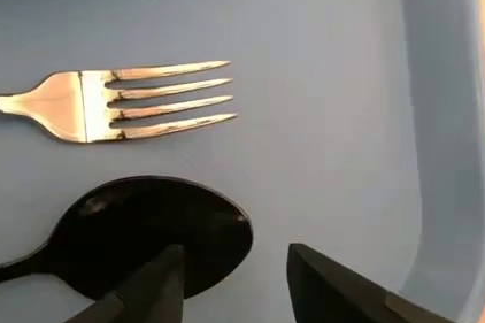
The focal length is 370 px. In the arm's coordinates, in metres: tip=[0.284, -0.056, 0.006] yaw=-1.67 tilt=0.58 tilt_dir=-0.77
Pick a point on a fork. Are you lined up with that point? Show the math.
Fork: pixel (59, 101)
Going straight down, the gripper lands at: (227, 256)
Gap right in the image ≈ -0.050 m
Gap up in the image ≈ 0.043 m
Image right, in the arm's axes = (cos(yaw), sin(yaw)) = (cos(-1.67), sin(-1.67)) = (-0.099, -0.995)
Image up, in the arm's axes = (-sin(yaw), cos(yaw)) = (0.995, -0.099)
Move = gap right × image right + gap up × image up = -0.050 × (-0.099, -0.995) + 0.043 × (0.995, -0.099) = (0.048, 0.045) m
Goal = tip + move = (0.284, -0.056) + (0.048, 0.045) = (0.332, -0.011) m
Distance to move = √(0.048² + 0.045²) = 0.066 m
Lined up (within 0.02 m)? 0.066 ≥ 0.02, so no
